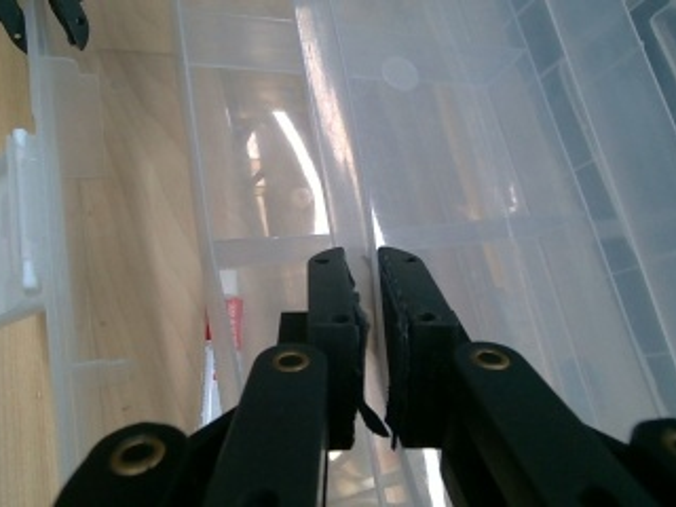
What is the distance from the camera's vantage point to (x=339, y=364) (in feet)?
0.261

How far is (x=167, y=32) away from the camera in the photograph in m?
0.319

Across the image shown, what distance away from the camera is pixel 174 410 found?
24.4 cm

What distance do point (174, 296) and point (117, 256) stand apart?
0.039 m

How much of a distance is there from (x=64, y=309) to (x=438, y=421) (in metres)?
0.135

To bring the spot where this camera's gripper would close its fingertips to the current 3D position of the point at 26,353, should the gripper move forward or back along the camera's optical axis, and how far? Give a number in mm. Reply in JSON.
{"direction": "forward", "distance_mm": 113}

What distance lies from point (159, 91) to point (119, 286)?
0.444 feet

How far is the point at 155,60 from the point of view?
30.7 cm

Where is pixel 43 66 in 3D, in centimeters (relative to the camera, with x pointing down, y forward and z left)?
(-7.6, 18.0, 11.9)

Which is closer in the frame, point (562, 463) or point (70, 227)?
point (562, 463)

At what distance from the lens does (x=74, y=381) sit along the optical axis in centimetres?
14.8

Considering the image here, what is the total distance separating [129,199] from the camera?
0.271 meters

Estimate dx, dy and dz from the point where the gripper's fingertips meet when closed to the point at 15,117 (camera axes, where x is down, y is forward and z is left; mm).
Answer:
(-86, 147, 193)

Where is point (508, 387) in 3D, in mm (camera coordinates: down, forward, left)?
(19, 65, -24)

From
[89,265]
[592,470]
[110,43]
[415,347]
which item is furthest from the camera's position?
[110,43]

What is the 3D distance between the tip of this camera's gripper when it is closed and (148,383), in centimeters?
18.1

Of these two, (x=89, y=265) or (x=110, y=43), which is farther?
(x=110, y=43)

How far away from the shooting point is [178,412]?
24.5cm

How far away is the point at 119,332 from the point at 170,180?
9.8 centimetres

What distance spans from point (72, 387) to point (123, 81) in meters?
0.221

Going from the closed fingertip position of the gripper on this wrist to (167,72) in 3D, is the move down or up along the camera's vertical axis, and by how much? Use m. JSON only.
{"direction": "up", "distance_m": 0.130}

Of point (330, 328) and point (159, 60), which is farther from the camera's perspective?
point (159, 60)

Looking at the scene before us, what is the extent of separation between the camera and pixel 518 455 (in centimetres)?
5.3

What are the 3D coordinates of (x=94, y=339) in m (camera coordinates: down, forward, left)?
(0.046, 0.240, 0.130)

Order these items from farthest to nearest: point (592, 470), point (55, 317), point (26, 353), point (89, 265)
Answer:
point (89, 265)
point (26, 353)
point (55, 317)
point (592, 470)

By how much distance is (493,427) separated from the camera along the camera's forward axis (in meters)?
0.059

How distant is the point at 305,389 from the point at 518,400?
29 mm
